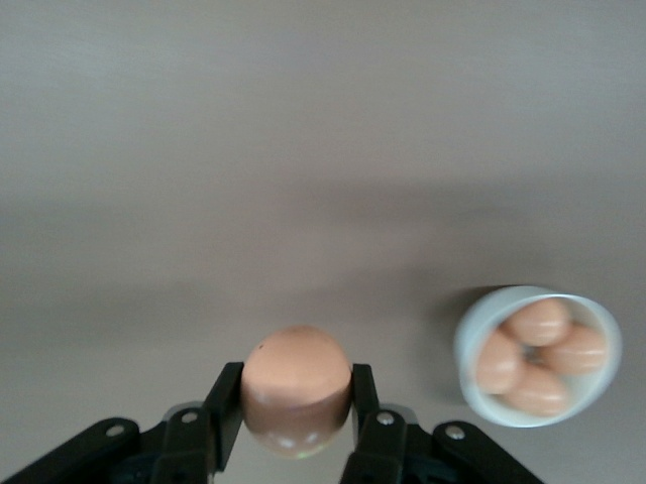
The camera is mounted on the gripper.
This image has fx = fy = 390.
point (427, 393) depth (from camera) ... 35.0 cm.
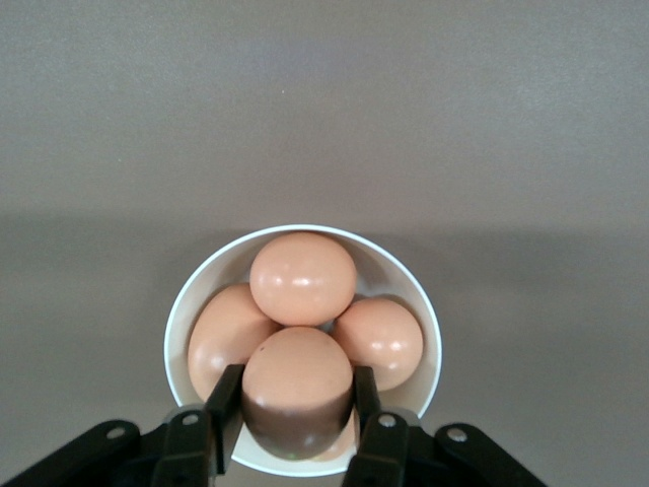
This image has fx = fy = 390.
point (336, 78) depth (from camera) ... 18.3 cm.
